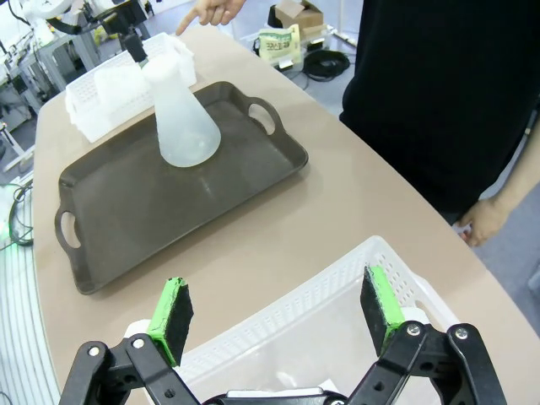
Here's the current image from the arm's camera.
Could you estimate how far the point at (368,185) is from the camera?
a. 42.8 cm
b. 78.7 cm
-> a
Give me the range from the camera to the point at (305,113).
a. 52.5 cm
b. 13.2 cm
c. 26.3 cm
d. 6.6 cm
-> a
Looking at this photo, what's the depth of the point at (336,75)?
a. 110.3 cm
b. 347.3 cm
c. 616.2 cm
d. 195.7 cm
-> d
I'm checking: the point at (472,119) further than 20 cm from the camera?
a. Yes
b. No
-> a
